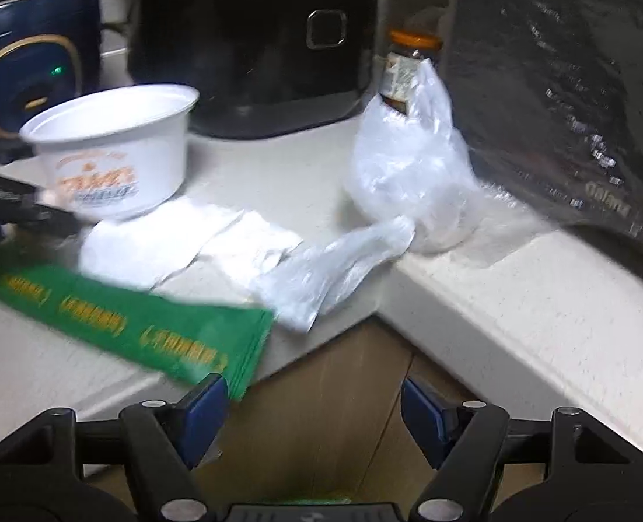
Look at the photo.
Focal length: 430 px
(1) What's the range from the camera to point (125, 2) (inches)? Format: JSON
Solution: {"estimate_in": 21.3}
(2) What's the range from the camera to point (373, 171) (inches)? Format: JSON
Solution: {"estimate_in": 11.1}
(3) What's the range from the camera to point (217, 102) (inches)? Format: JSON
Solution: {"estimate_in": 16.3}
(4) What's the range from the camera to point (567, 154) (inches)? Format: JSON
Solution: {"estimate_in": 12.8}
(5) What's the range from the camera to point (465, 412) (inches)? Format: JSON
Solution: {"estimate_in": 3.7}
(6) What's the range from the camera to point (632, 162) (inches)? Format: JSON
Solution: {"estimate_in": 10.9}
